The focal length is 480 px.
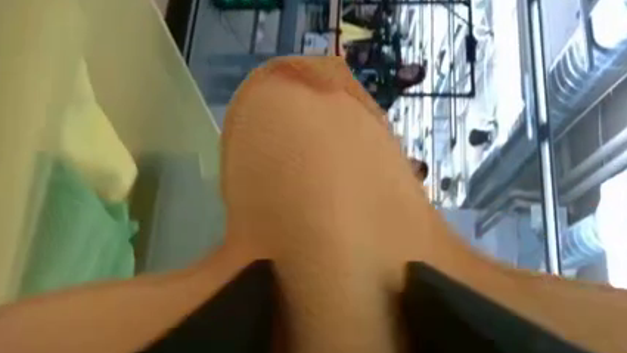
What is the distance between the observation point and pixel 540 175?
14.782 feet

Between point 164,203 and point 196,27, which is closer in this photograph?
point 164,203

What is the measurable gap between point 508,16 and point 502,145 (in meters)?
1.124

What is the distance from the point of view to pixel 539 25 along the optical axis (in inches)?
171.25

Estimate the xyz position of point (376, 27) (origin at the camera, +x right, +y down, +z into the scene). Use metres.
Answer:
(0.477, -1.135, 3.771)

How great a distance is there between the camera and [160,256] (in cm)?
30.5

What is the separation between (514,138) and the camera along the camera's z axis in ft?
14.759

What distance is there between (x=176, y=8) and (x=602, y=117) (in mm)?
4624

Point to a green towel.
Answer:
(84,240)

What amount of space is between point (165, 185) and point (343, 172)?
237mm

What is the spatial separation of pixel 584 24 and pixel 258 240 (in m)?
4.875

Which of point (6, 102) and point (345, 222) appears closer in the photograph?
point (345, 222)

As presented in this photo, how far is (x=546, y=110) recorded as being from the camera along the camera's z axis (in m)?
4.444

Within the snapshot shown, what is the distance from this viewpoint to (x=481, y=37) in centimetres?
441.0

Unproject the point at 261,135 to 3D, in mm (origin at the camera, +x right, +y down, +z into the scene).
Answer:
(-12, -9, 109)

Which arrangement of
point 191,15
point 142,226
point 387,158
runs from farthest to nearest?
1. point 191,15
2. point 142,226
3. point 387,158

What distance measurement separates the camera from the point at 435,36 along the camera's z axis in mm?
4419

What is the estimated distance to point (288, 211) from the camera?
10.1cm
